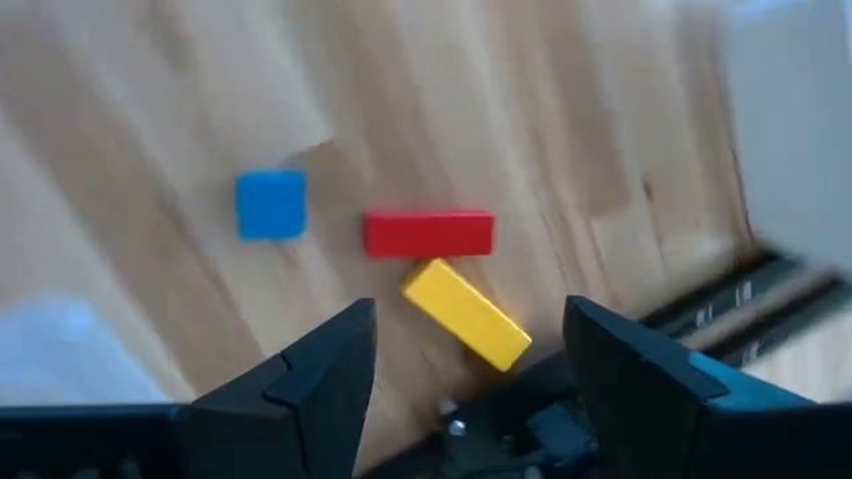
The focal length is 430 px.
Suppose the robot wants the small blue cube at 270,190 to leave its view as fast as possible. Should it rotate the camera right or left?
right
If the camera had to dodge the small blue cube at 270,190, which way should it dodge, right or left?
right
